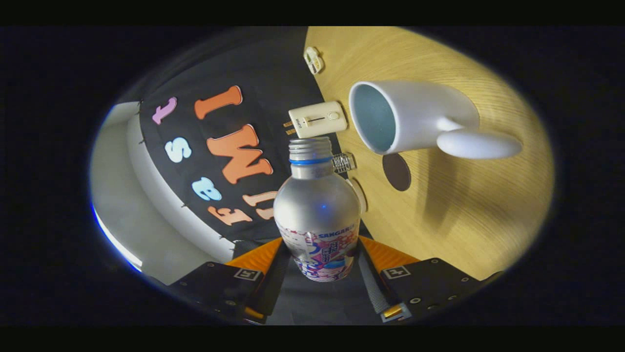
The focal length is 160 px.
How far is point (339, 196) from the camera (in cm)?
10.0
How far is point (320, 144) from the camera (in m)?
0.10
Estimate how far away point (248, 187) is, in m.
1.06
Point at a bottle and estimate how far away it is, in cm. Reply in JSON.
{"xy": [315, 202], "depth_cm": 9.6}
